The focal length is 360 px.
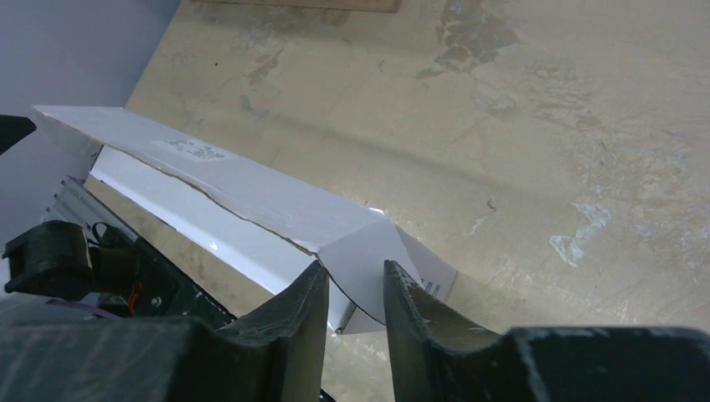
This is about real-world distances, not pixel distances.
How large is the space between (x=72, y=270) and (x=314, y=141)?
33.0cm

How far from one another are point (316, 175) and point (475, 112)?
20.2 cm

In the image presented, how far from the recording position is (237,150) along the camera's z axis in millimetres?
526

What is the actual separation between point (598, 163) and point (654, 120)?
59 millimetres

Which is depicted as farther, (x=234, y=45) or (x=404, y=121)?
(x=234, y=45)

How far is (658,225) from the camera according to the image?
0.30 meters

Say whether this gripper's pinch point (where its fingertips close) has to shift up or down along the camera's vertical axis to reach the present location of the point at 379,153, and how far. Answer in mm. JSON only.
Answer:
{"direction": "up", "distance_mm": 88}

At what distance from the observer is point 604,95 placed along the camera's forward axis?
34.4 centimetres

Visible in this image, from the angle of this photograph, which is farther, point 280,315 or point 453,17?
point 453,17

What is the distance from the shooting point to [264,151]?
0.50 m

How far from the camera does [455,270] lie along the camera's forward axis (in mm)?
362

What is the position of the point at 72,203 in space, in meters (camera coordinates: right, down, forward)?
(-0.533, -0.004, 0.662)

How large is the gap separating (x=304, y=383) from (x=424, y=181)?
0.34 metres

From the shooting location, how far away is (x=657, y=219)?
1.000 ft

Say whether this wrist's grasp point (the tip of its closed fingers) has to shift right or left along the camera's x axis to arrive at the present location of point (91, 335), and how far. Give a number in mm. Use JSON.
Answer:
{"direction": "left", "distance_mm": 23}

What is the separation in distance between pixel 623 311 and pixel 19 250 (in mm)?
638

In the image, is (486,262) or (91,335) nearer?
(91,335)

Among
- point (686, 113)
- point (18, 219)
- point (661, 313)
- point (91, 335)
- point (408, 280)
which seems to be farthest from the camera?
point (18, 219)

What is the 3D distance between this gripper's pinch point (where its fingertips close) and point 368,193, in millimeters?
278

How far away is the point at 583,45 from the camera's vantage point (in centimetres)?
36.3

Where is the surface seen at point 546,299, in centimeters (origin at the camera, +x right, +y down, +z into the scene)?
(16.6, 8.4, 32.5)

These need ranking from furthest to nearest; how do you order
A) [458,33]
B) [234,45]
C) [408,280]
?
[234,45] → [458,33] → [408,280]

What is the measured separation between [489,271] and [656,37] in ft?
0.89

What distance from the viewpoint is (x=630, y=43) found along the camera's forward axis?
1.133 ft

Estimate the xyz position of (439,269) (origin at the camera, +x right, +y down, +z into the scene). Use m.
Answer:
(0.070, 0.057, 0.327)

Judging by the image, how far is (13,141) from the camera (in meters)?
0.33

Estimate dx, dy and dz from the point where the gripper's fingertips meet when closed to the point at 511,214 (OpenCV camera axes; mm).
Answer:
(148, -18, 205)
